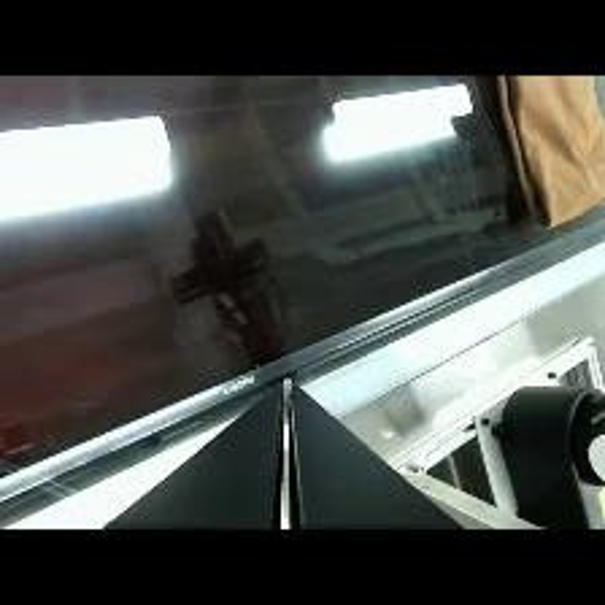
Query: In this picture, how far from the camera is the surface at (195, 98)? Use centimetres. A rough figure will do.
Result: Approx. 49 cm
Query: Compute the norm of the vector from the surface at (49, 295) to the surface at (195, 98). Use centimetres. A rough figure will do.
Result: Approx. 19 cm
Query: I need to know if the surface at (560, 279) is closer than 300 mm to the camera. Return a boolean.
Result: False
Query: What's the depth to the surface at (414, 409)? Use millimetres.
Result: Approx. 593 mm
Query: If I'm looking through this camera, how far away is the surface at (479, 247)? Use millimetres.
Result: Approx. 689 mm
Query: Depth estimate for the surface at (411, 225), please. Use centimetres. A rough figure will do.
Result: Approx. 63 cm
